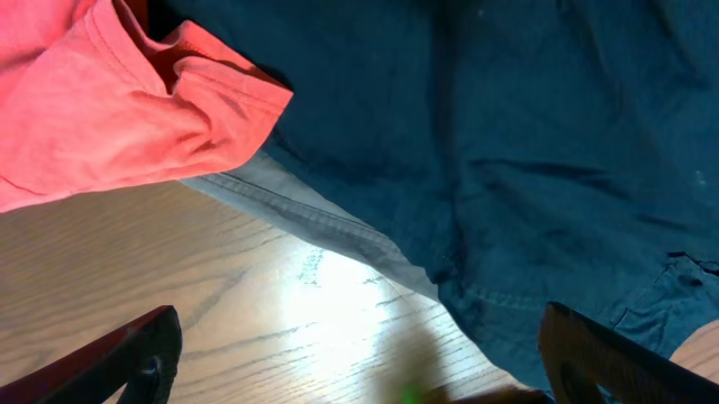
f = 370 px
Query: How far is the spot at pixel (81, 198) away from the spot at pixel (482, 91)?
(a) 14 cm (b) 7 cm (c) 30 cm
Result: (c) 30 cm
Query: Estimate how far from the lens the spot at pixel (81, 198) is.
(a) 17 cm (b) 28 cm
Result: (b) 28 cm
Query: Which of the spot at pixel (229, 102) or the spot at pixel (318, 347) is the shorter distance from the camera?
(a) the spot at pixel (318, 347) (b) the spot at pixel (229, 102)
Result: (b) the spot at pixel (229, 102)
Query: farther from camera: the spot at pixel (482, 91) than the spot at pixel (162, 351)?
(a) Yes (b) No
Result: (a) Yes
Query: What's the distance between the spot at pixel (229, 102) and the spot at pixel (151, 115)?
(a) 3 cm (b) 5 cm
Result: (b) 5 cm
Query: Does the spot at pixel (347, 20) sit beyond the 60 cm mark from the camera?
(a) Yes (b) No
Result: (b) No
